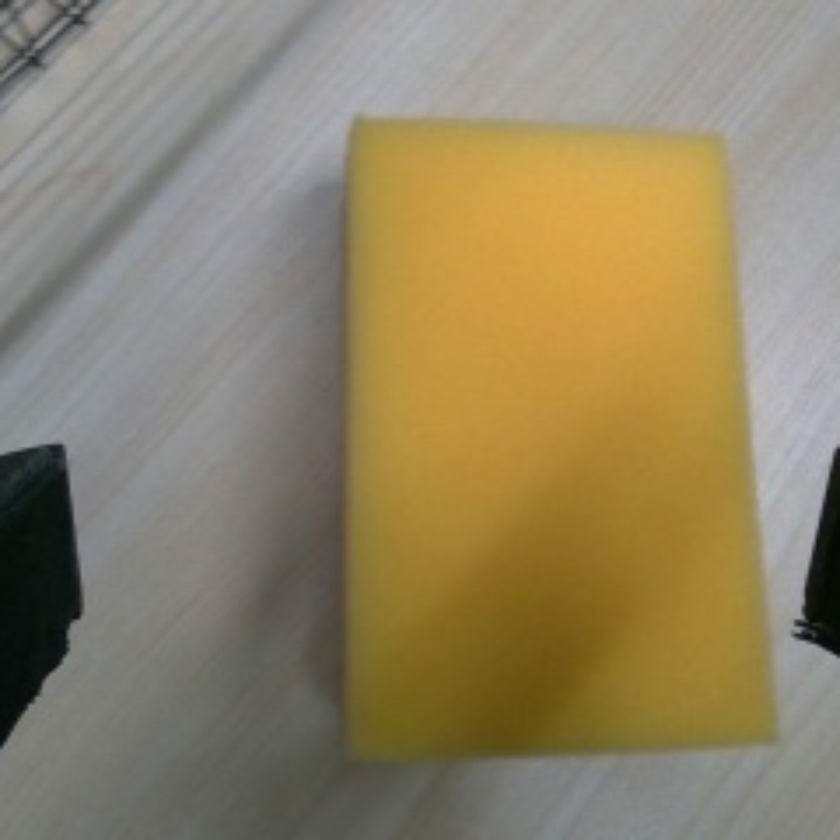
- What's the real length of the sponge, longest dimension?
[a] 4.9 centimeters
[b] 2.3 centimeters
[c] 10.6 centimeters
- c
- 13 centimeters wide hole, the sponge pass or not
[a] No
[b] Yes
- b
